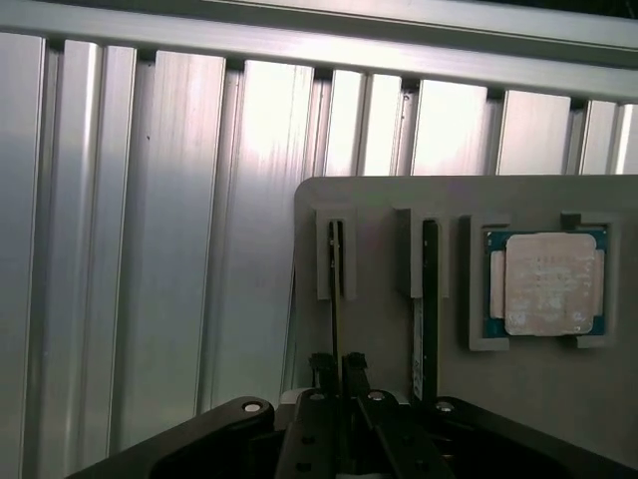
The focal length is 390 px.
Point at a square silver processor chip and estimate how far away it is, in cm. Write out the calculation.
Position in the image: (552, 268)
Edge pixels: (550, 336), (553, 233)
Size in the image = √((553 − 550)² + (336 − 233)²) = 103 px
Physical size ≈ 4.3 cm
Depth = focal length × physical size ÷ size in the image = 390 × 4.3 ÷ 103 = 16.3 cm
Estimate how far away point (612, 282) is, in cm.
16.5
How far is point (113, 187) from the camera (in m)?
0.177
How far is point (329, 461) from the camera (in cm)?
7.7
